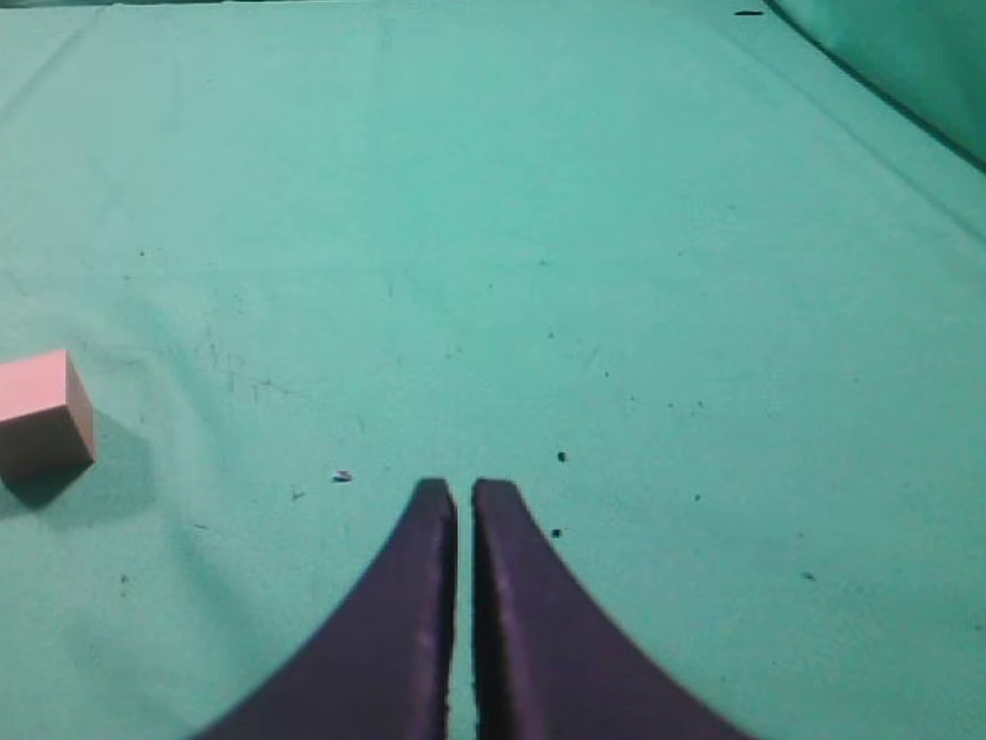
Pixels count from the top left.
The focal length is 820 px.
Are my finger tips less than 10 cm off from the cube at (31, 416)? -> Nope
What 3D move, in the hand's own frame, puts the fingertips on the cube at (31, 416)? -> 13.0 cm to the left, 6.4 cm down and 12.4 cm forward
